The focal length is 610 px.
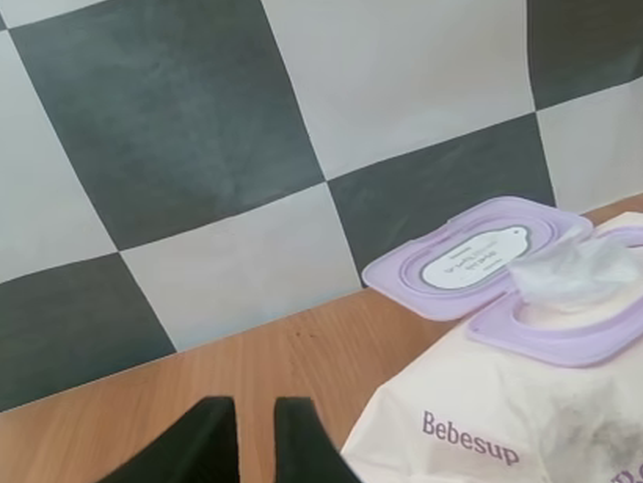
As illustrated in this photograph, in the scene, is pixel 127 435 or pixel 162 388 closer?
pixel 127 435

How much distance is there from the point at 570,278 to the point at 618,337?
0.113 feet

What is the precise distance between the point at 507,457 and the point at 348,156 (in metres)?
0.26

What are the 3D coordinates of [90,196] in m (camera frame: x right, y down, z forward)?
(-0.157, -0.030, 0.415)

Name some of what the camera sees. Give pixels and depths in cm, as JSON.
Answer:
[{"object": "open lid", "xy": [475, 259], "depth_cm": 30.3}, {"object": "pack", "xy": [562, 435], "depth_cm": 19.4}]

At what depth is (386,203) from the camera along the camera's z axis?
0.44m

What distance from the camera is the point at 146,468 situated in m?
0.08

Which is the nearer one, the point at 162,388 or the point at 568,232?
the point at 568,232

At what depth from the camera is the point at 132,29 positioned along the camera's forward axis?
37.4cm

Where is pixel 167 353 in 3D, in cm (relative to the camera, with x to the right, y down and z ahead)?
(-11.9, 8.7, 46.8)

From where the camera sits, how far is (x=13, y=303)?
442mm

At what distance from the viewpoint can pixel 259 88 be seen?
397mm

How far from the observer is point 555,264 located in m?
0.25

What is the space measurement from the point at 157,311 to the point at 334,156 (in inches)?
6.88

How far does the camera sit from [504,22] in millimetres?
388

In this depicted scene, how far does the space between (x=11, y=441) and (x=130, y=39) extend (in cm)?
28.9

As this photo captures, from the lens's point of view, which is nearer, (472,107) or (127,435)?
(127,435)

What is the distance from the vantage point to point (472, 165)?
0.43 m
